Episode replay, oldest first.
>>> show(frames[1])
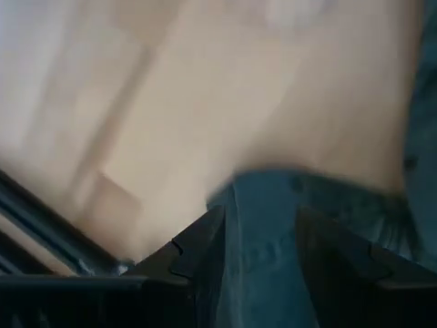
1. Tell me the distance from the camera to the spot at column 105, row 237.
roughly 0.257 m
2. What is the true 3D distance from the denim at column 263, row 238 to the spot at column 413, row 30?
roughly 0.164 m
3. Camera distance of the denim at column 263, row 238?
roughly 0.202 m
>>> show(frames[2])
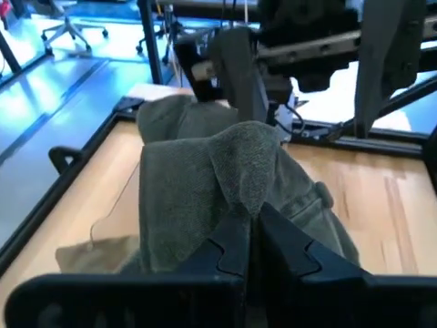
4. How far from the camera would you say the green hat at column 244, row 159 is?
roughly 0.117 m
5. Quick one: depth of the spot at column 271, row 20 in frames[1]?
roughly 0.201 m
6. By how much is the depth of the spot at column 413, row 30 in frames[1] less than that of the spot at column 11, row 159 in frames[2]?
1.755 m
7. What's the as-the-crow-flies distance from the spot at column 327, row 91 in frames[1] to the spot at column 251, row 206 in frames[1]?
roughly 0.094 m
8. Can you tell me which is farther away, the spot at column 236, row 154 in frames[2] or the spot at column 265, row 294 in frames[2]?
the spot at column 236, row 154 in frames[2]
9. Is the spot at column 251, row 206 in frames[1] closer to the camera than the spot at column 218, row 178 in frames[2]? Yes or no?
no
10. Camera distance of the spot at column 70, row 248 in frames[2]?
roughly 0.331 m
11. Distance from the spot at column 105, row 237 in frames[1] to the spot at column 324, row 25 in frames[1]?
roughly 0.238 m
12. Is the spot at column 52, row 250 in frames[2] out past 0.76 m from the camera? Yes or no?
no
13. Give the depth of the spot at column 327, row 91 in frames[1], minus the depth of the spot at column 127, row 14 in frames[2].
-3.304 m
